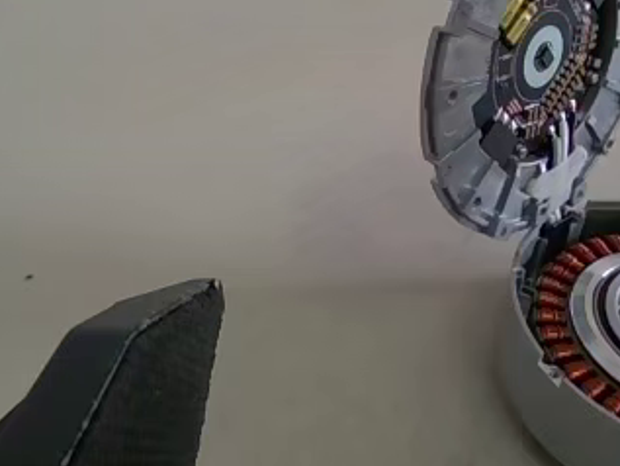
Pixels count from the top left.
- What is the distance between the camera and the point at (382, 425)? No need to be exact.
- 20 cm
- How far is the point at (458, 8) from where the picture was taken? No need to be exact.
- 16 cm
- Is it the case that the point at (120, 418) is closer to the camera than the point at (607, 77)? Write 1 for yes and 0 for no.
- 1
- Need depth of the point at (575, 261) from the camera. No need to be exact.
- 21 cm
